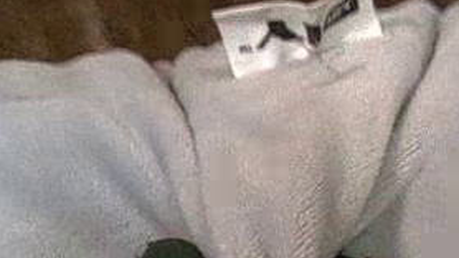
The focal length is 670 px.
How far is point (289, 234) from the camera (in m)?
0.086
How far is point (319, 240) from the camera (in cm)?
8.7
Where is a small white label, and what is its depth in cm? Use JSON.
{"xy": [301, 22], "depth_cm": 13.7}
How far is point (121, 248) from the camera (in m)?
0.110
